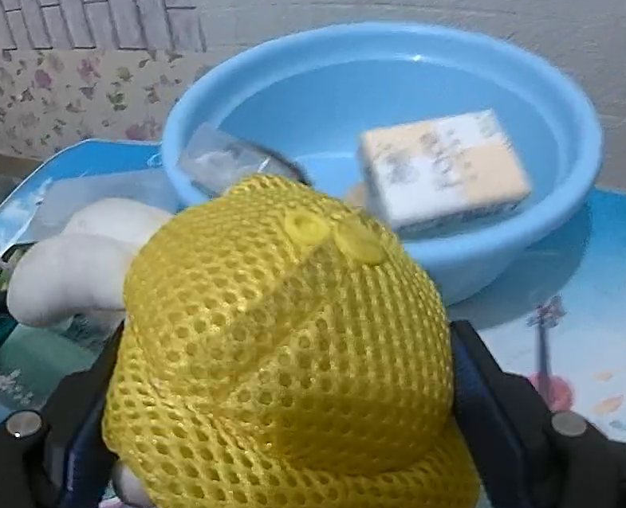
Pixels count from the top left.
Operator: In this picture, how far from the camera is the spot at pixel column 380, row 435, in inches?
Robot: Close to 3.5 in.
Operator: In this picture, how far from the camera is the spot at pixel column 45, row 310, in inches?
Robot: Close to 4.3 in.
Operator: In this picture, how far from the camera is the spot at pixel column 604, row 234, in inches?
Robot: Close to 12.0 in.
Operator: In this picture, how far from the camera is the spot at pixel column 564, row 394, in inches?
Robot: Close to 9.0 in.
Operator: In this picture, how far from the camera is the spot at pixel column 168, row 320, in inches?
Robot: Close to 3.4 in.
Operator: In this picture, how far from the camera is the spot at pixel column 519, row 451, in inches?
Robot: Close to 2.9 in.
